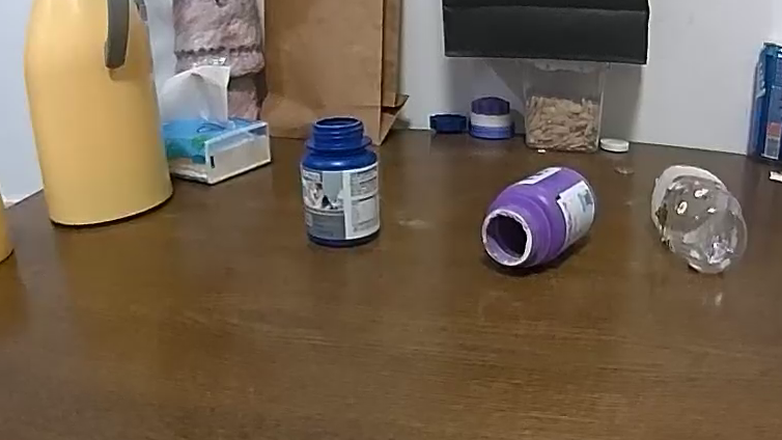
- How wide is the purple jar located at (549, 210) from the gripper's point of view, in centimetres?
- approx. 6.0 centimetres
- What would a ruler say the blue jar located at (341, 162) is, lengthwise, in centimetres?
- approx. 10.3 centimetres
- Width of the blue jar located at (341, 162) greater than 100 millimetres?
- no
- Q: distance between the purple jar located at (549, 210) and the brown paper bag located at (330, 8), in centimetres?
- approx. 51.5 centimetres
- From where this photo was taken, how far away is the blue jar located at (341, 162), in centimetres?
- approx. 49.3 centimetres
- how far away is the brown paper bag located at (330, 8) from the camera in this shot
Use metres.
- approx. 0.806 metres
